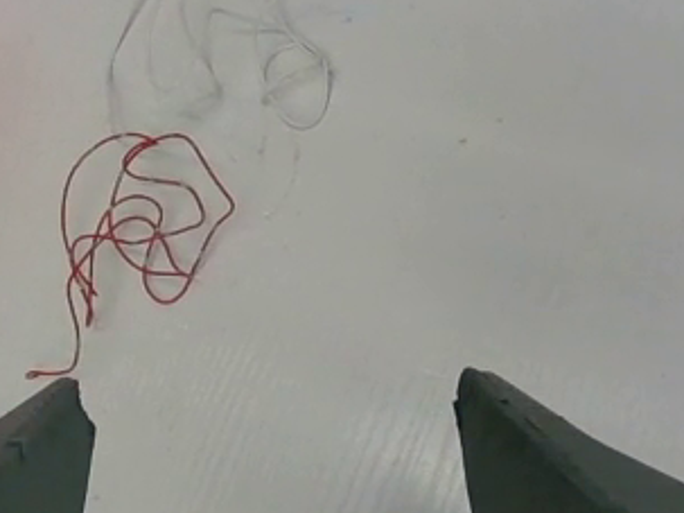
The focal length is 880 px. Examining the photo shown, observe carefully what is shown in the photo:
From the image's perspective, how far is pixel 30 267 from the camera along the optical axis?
39.1cm

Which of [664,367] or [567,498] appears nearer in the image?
[567,498]

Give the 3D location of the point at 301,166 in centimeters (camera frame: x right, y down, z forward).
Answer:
(-1.8, -3.8, 37.7)

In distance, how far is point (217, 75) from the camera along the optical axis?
1.305ft

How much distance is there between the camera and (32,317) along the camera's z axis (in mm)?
384

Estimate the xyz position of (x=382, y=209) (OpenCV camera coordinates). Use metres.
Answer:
(0.016, -0.019, 0.364)

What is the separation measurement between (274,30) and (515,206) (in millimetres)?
136

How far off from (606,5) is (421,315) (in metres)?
0.148

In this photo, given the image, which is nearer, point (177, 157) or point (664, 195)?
point (664, 195)

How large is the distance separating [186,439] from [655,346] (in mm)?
185

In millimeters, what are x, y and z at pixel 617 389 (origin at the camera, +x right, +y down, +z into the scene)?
(100, 49, 327)

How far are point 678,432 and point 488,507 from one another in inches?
8.36

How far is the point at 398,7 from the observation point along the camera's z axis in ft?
1.274

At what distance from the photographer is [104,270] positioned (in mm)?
383

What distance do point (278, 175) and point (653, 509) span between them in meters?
0.302

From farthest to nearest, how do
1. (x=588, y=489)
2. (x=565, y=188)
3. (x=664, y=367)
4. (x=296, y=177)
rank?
(x=296, y=177)
(x=565, y=188)
(x=664, y=367)
(x=588, y=489)

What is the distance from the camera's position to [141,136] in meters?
0.397

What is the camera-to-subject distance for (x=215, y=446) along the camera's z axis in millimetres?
351

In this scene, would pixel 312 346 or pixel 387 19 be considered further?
pixel 387 19

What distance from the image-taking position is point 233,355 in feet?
1.181

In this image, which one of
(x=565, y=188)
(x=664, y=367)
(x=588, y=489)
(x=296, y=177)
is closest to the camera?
(x=588, y=489)

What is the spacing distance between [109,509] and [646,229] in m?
0.240

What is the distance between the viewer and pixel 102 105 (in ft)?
1.334
